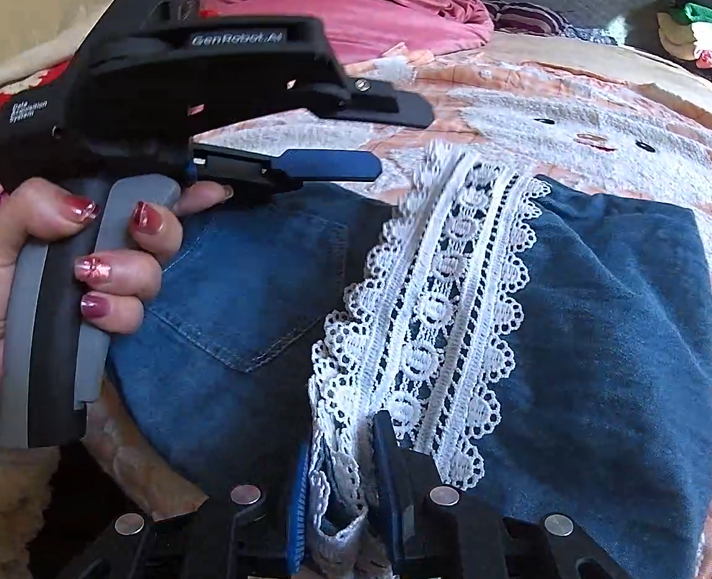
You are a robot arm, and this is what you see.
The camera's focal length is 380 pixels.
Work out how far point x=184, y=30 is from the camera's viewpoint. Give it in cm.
8.8
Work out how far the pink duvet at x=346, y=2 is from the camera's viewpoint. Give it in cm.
64.0
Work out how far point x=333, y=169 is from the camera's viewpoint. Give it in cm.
19.4
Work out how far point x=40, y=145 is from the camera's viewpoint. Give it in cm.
8.5
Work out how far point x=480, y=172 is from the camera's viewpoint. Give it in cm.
17.3
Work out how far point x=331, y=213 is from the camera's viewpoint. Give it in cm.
21.8
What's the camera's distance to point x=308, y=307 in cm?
18.0
